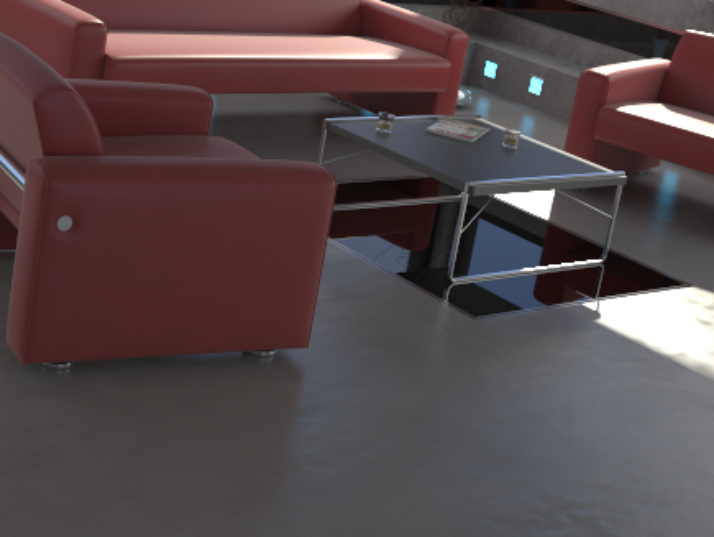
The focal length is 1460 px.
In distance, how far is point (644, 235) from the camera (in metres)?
7.30

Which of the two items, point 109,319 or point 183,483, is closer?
point 183,483

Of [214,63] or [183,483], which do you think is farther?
[214,63]

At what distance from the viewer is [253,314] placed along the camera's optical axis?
191 inches

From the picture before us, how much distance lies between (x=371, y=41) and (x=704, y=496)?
4314 mm

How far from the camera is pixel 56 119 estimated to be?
444cm

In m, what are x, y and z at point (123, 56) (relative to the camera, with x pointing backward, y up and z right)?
(-6.73, 0.99, -1.09)

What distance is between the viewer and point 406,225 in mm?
6751

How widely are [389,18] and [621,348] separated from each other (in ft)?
11.2

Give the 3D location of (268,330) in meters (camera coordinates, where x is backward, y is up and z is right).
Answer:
(-4.90, -0.21, -0.30)

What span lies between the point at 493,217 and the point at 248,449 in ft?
10.1

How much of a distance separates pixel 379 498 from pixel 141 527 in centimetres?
73

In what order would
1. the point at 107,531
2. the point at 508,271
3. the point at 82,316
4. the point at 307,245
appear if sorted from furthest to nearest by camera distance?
the point at 508,271
the point at 307,245
the point at 82,316
the point at 107,531

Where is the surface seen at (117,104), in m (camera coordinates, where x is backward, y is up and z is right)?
(-5.41, 0.61, -0.90)

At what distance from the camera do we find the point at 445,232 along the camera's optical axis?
6.76m

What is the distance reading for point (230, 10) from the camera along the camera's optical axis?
7998mm

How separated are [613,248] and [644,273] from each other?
32cm

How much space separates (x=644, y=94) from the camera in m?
8.11

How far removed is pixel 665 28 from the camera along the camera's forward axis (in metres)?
9.48

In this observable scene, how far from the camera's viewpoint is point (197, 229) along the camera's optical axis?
461 centimetres

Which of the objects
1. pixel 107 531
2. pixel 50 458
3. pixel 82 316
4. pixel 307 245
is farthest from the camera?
pixel 307 245

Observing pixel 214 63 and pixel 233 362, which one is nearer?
pixel 233 362

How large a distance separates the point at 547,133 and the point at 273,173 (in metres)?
4.72
